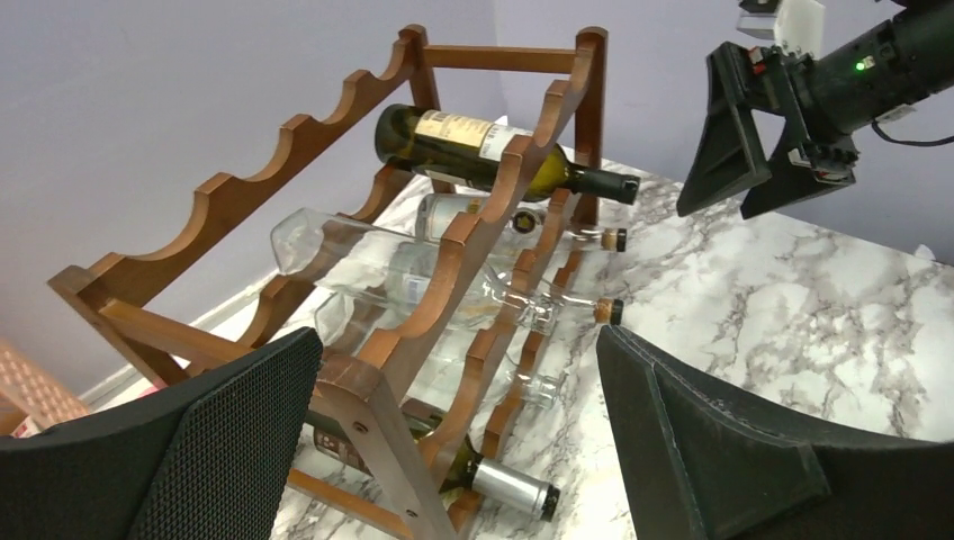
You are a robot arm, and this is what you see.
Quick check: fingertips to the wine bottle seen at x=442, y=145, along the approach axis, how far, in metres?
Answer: 0.361
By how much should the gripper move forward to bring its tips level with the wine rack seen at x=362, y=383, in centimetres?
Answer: 1.7
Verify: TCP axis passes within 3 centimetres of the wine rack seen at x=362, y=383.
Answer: No.
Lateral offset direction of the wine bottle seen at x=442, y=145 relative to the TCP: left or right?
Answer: left
